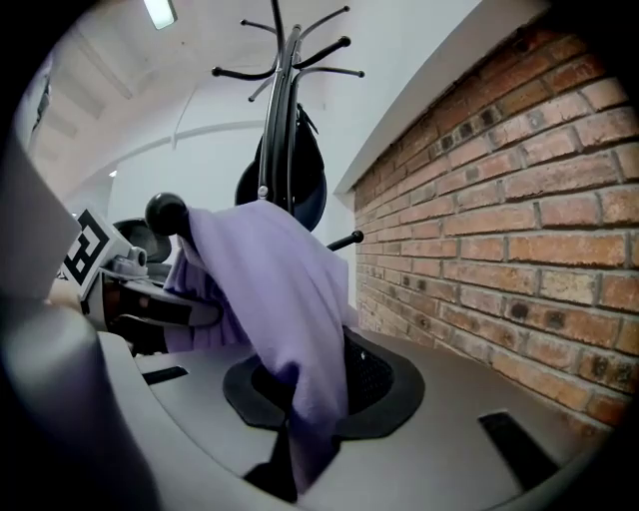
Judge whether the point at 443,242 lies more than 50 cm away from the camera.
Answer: No
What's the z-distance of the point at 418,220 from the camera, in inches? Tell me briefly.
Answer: From where the picture was taken, the point at 418,220 is about 17.1 in away.
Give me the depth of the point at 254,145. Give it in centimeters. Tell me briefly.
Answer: In this image, the depth of the point at 254,145 is roughly 100.2 cm.
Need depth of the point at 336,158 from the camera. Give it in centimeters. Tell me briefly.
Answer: The depth of the point at 336,158 is 77.7 cm.
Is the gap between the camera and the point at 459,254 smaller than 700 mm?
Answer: Yes
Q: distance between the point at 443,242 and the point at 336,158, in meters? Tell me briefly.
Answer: The distance of the point at 443,242 from the point at 336,158 is about 0.719 m.
